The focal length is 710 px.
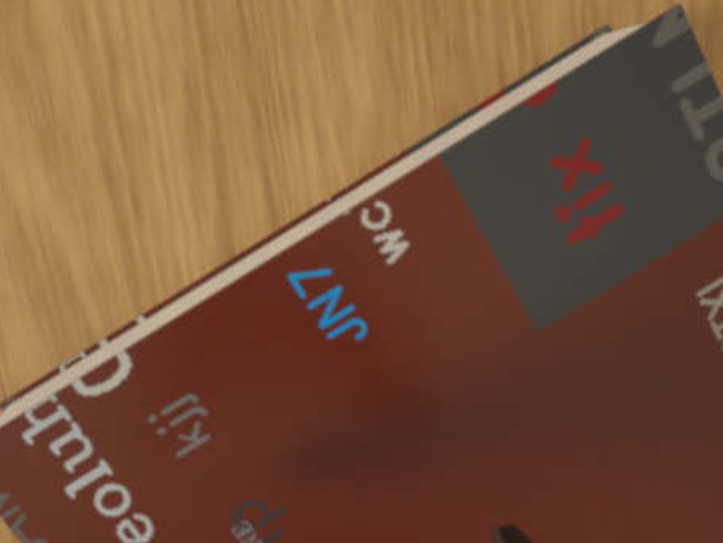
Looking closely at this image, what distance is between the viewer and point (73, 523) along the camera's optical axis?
143 millimetres

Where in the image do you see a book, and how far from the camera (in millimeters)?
(461, 350), 151 millimeters

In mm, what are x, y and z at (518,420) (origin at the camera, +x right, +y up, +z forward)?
(34, -32, 156)

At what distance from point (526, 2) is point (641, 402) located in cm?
9.5

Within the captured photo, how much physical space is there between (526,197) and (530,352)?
0.033m

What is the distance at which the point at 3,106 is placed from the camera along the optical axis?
15.2 centimetres

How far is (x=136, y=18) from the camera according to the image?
15.4cm

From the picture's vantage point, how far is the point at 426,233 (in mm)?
144

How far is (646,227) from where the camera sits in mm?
152

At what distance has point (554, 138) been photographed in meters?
0.145

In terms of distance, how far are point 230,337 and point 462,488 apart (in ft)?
0.201

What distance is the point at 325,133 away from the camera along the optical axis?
166 mm

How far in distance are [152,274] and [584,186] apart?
0.098 metres

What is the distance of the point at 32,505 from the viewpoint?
14.1 centimetres

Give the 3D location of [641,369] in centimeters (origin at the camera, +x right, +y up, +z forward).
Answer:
(6.1, -2.1, 15.9)
